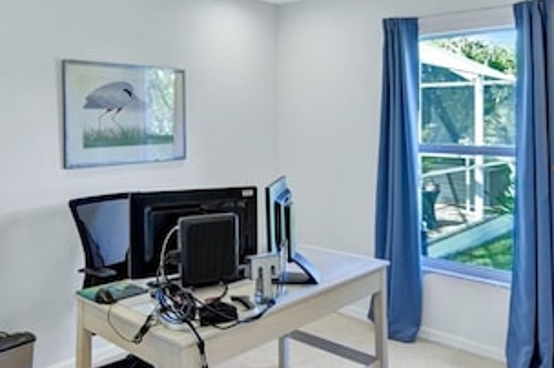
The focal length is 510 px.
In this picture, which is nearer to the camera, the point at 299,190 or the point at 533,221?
the point at 533,221

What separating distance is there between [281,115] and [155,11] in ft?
4.91

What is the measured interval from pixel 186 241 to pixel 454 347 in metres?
2.41

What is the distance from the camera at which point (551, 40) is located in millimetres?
3019

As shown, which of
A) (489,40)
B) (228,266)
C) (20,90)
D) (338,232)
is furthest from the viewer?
(338,232)

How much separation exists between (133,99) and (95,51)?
391 mm

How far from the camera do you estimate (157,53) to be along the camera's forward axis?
11.2 ft

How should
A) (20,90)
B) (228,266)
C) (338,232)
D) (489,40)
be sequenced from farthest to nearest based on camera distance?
(338,232)
(489,40)
(20,90)
(228,266)

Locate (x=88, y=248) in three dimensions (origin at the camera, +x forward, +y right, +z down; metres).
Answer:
(2.76, -1.03, 0.34)

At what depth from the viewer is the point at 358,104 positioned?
3.95 m

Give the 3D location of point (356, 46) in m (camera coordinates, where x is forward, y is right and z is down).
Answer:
(3.90, 0.60, -1.07)

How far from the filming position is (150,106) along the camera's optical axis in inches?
133

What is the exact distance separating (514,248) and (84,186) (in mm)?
2646

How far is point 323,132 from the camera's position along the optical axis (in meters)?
4.19

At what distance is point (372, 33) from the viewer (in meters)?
3.80

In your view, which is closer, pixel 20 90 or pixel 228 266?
pixel 228 266

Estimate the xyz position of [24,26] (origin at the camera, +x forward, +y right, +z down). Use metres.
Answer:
(2.70, -1.42, -0.89)

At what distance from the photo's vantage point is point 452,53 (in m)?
3.60

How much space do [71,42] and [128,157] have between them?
0.80 m

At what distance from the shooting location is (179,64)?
3.56m

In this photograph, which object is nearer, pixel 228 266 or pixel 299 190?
pixel 228 266

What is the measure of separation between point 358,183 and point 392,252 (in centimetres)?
59

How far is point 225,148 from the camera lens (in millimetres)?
3992
